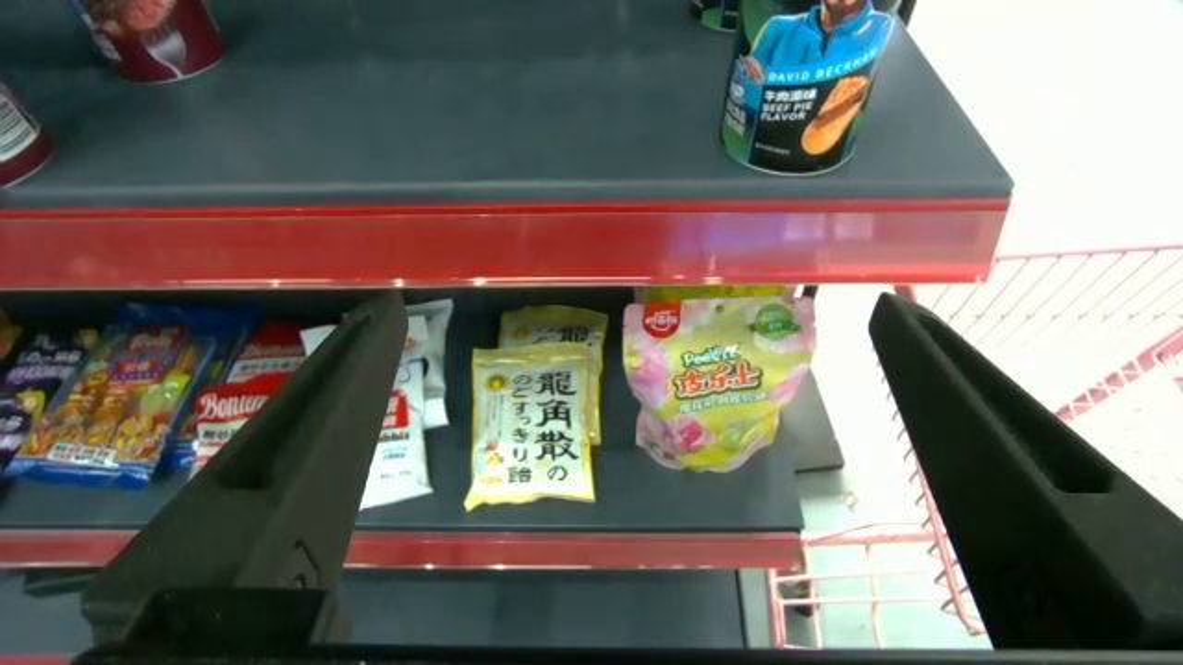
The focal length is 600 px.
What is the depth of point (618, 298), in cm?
82.4
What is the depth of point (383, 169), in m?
0.306
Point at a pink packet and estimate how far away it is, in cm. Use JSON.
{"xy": [719, 377], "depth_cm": 59.3}
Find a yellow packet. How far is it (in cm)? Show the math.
Pixel: (533, 425)
Edge pixels: (525, 348), (529, 501)
Apparent size = √((529 − 525)² + (501 − 348)²) = 153 px
Real size ≈ 18.9 cm
Distance from the camera = focal length × real size ÷ apparent size = 600 × 18.9 ÷ 153 = 74.1 cm
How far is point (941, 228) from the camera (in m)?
0.296
